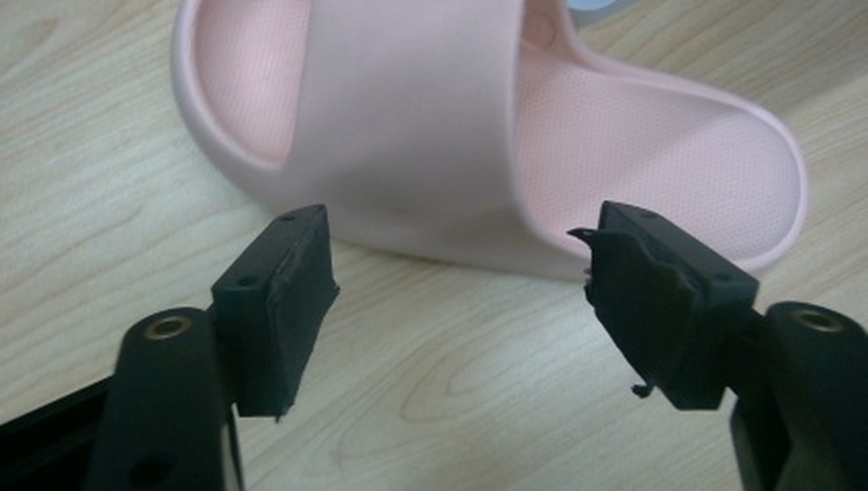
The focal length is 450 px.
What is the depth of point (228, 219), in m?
0.192
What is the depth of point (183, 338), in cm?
7.2
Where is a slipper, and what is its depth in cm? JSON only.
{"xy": [375, 117], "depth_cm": 13.7}
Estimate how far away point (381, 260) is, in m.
0.194
